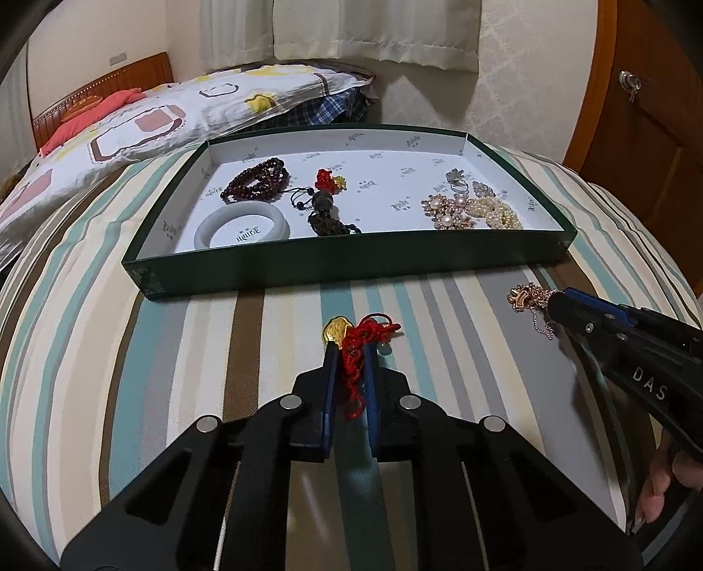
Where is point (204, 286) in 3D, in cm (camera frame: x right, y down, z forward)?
(-8.8, 0.2, 14.6)

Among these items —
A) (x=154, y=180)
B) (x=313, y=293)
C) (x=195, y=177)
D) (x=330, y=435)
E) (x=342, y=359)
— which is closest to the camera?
(x=330, y=435)

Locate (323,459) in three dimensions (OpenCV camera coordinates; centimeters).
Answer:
(-0.8, 4.9, 6.4)

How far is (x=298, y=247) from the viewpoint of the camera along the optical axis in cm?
13.4

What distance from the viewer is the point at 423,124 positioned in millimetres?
818

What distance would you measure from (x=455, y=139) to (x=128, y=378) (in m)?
0.407

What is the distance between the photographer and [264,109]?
58.3cm

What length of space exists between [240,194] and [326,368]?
0.183 meters

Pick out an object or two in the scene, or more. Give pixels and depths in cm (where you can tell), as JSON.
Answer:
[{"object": "wooden door", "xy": [637, 110]}, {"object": "patterned quilt", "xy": [145, 132], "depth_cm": 41.7}, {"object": "green tray", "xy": [352, 268], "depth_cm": 15.5}, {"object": "gold chain", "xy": [525, 299]}, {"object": "white bangle", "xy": [242, 226]}, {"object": "red knotted cord charm", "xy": [367, 332]}]

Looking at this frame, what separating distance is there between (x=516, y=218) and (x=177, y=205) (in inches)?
11.50

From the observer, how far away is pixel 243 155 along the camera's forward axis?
0.277 metres

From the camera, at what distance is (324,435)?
0.222 feet

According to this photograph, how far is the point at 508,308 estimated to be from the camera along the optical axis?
154 mm

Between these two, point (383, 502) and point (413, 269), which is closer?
point (383, 502)

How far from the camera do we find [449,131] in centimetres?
29.4

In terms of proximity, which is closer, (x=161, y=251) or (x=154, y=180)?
(x=161, y=251)

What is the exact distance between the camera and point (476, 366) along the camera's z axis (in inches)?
5.04

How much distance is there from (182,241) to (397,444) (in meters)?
0.203
